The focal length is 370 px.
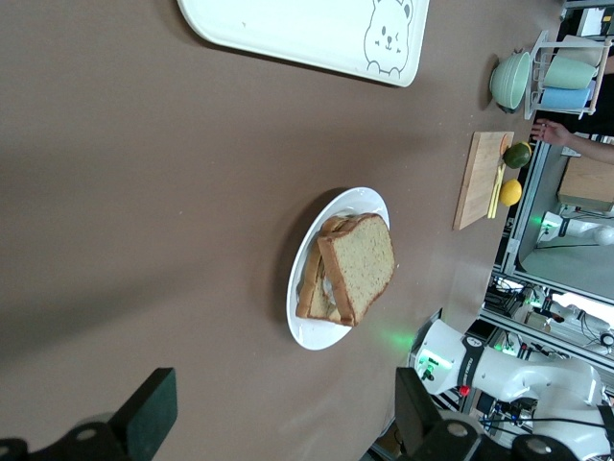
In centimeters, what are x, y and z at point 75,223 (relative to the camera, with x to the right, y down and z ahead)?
(-15.7, -0.8, 24.6)

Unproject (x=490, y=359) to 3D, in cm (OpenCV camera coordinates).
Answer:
(43.8, 30.3, 89.5)

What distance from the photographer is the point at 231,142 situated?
0.328 meters

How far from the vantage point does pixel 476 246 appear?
1169 mm

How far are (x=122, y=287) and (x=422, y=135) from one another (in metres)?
0.531

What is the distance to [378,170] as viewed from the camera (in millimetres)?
548

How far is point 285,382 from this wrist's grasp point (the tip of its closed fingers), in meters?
0.372

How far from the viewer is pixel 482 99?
2.703ft

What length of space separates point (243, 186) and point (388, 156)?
282mm

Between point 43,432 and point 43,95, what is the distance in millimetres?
234

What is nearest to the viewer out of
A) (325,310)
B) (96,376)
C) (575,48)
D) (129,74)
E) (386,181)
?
(129,74)

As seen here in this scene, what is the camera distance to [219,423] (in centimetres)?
41.9

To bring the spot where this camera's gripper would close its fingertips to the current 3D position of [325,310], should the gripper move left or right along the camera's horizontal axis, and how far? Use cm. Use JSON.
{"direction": "right", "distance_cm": 3.0}

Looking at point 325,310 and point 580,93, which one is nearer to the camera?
point 325,310

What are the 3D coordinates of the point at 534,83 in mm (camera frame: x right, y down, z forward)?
(642, -433, 1051)

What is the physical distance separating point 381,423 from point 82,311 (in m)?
0.832

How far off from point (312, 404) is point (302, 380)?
0.073 metres

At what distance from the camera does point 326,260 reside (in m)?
0.417

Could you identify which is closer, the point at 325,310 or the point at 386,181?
the point at 325,310

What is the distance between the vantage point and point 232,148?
1.085 ft

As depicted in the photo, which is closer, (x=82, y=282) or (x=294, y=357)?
(x=82, y=282)

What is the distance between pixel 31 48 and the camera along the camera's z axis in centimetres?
20.5

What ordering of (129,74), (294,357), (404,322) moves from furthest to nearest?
(404,322), (294,357), (129,74)

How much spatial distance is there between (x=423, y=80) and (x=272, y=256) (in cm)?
38.5

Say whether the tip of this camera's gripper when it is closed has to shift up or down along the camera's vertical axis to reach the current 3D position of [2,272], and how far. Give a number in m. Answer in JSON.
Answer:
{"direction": "up", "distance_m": 0.040}

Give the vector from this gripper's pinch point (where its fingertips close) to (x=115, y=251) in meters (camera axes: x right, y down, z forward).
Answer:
(-0.133, -0.050, 0.109)

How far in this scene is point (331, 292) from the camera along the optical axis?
462mm
